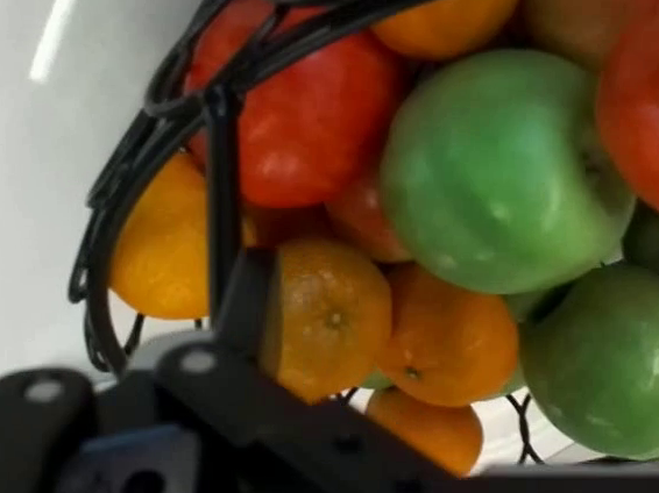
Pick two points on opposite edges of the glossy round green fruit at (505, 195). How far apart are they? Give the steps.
Actual size: about 6.8 cm
Endpoints: (459, 61), (539, 290)
Size in pixels = sqrt((539 - 459)^2 + (290 - 61)^2) = 243 px
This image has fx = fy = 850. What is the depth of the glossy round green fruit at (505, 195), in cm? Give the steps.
Distance from the camera = focal length * actual size / size in pixels = 850 * 6.8 / 243 = 23.8 cm
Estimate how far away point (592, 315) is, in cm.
31.0
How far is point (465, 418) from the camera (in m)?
0.353
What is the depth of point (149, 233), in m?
0.243
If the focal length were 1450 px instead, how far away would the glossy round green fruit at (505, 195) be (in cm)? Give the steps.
Distance from the camera = focal length * actual size / size in pixels = 1450 * 6.8 / 243 = 40.6 cm
